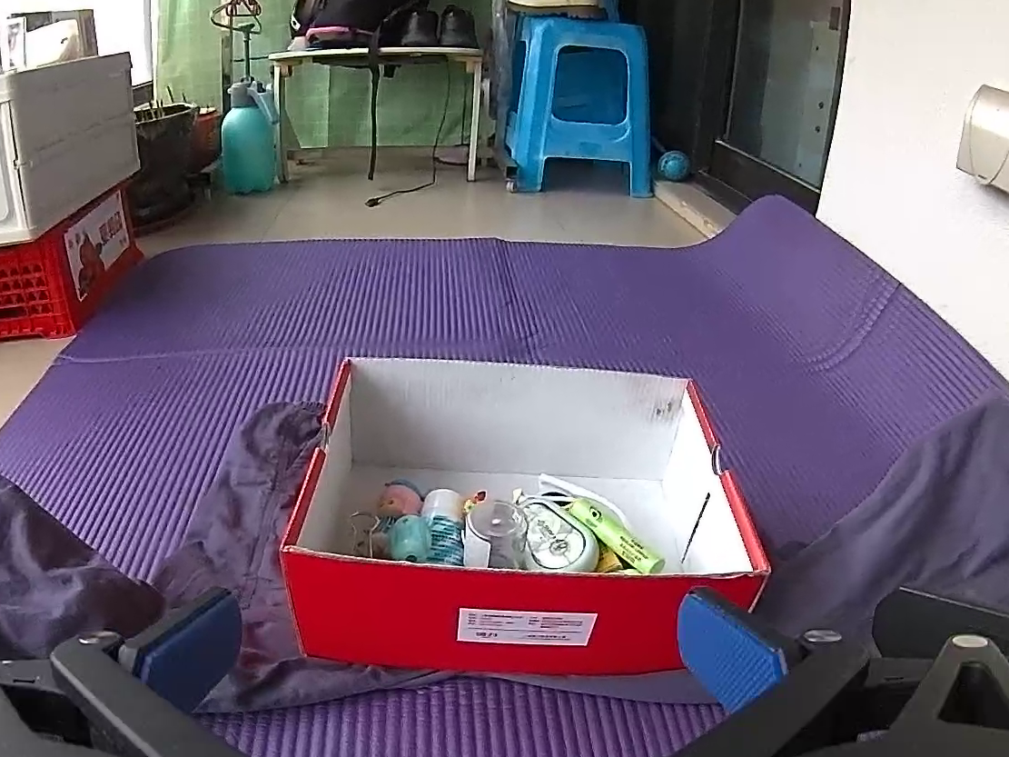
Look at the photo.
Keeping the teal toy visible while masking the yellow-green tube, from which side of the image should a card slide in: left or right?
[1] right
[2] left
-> [1] right
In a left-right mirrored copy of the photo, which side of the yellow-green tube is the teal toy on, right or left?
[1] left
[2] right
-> [2] right
